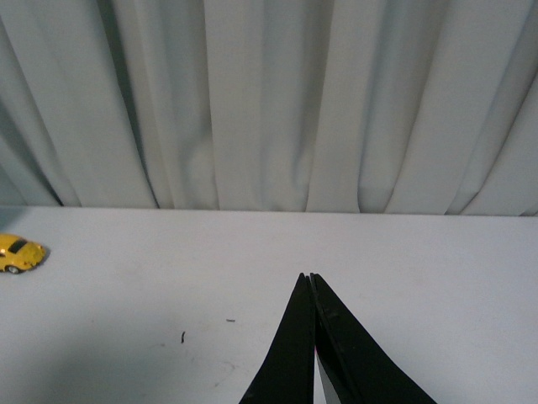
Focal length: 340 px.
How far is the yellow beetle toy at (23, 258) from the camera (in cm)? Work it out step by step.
Physical size: about 4.3 cm
Edges: (23, 238), (23, 271)
Apparent size = 271 - 238 = 33 px
Distance = focal length * physical size / apparent size = 340 * 4.3 / 33 = 44.3 cm
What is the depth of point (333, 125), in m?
0.436
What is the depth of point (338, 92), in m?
0.406
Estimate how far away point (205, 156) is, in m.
0.500
